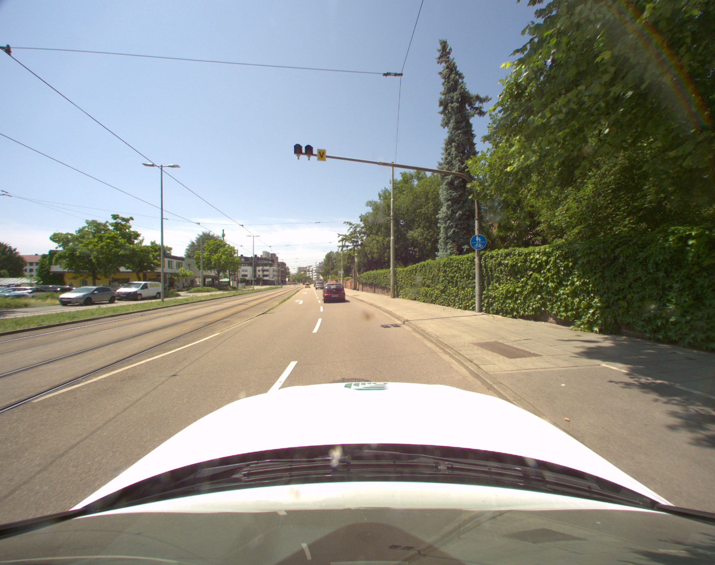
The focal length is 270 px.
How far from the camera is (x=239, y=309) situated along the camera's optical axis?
656 inches

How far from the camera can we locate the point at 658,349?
190 inches

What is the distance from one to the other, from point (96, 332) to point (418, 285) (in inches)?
583

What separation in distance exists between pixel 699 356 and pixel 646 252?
193 cm

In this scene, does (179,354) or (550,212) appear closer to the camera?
(179,354)

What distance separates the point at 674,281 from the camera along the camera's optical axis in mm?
5005

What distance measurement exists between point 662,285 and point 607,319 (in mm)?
1243

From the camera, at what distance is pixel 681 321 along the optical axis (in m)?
4.89

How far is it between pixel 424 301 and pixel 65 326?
16.0 metres

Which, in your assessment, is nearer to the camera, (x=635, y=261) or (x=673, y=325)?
(x=673, y=325)

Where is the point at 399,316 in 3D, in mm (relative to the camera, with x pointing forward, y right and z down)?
(10508, 1468, 1384)

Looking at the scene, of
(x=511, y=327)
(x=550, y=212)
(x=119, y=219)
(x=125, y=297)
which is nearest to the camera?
(x=511, y=327)

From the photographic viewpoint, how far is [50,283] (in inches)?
1736

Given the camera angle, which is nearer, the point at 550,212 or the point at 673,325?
the point at 673,325

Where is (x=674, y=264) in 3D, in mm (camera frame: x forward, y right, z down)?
(4987, 5815, -297)

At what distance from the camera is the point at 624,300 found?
19.0 feet

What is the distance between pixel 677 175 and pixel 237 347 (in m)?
8.27

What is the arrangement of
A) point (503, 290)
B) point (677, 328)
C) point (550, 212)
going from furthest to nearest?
point (550, 212) → point (503, 290) → point (677, 328)

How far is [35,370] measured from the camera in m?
4.98

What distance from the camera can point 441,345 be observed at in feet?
19.3

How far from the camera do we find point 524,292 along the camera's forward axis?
855 cm

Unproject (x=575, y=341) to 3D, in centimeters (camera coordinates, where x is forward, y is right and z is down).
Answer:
(567, 450, 126)

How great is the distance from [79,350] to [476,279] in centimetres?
1245
